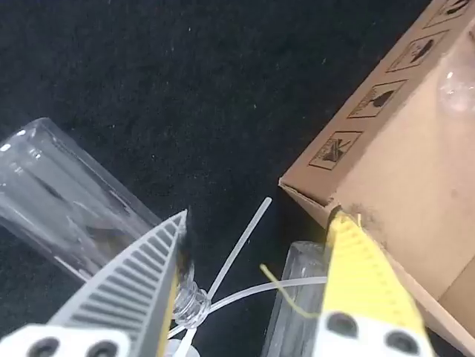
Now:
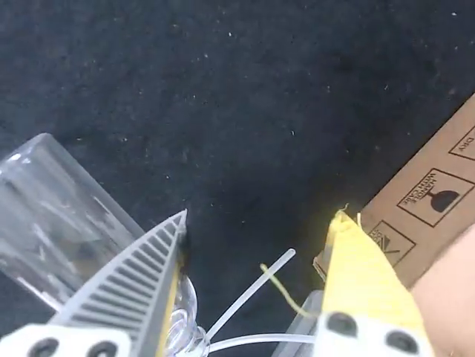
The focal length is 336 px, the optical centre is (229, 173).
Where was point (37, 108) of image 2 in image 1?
[34, 106]
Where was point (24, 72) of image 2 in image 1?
[21, 77]
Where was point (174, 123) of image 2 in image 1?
[153, 107]
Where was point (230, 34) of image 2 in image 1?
[190, 29]
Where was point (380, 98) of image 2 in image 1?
[320, 70]
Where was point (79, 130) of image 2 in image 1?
[72, 122]
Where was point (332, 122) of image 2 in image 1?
[284, 93]
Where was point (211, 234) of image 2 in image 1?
[197, 204]
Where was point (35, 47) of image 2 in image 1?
[29, 56]
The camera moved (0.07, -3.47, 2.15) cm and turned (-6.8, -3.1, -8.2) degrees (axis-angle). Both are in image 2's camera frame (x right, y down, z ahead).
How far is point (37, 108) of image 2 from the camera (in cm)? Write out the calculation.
Match in image 1: (34, 106)
Lens distortion: small
Without the rotation = (34, 106) rotated by (6.8, 3.1, 8.2) degrees = (65, 40)
Parallax in y = 40 - 108 = -68 px
Pixels from centre = 40 - 173 = -133 px
Depth = (focal length · move down - pixels from centre · move ahead) / parallax = (336 · (-3.47) - (-133) · 2.15) / (-68) = (-1165.92 - (-285.95)) / (-68) = -879.97 / (-68) = 12.9 cm
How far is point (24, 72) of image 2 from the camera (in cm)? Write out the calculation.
Match in image 1: (21, 77)
Lens distortion: small
Without the rotation = (21, 77) rotated by (6.8, 3.1, 8.2) degrees = (55, 8)
Parallax in y = 8 - 72 = -64 px
Pixels from centre = 8 - 173 = -165 px
Depth = (focal length · move down - pixels from centre · move ahead) / parallax = (336 · (-3.47) - (-165) · 2.15) / (-64) = (-1165.92 - (-354.75)) / (-64) = -811.17 / (-64) = 12.7 cm
